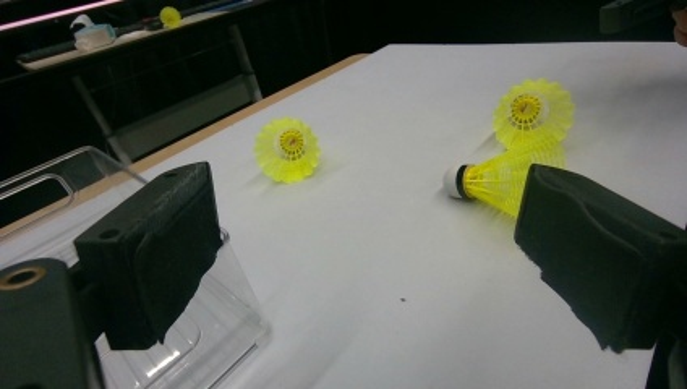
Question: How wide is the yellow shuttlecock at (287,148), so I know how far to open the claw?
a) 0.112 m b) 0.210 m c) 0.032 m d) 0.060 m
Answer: d) 0.060 m

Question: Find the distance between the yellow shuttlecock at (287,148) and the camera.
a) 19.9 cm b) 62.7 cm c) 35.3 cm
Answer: c) 35.3 cm

